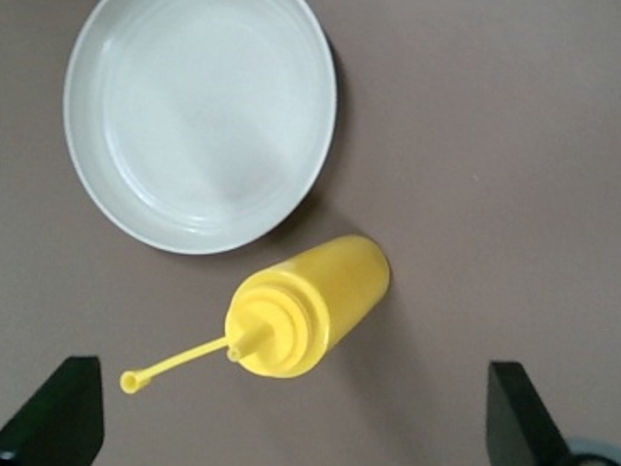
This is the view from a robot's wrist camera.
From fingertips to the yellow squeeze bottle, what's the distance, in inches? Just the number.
4.4
